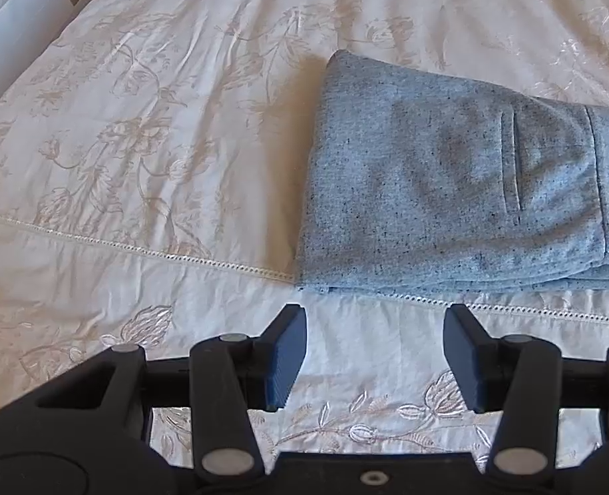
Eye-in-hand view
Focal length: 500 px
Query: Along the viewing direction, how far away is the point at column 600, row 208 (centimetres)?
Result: 35.4 cm
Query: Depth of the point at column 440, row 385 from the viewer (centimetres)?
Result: 36.2 cm
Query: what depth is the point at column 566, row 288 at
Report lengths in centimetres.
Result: 36.9 cm
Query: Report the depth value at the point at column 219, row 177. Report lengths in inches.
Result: 19.2 in
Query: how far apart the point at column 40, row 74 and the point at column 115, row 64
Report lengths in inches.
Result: 6.0 in
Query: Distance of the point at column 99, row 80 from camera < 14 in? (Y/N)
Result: N
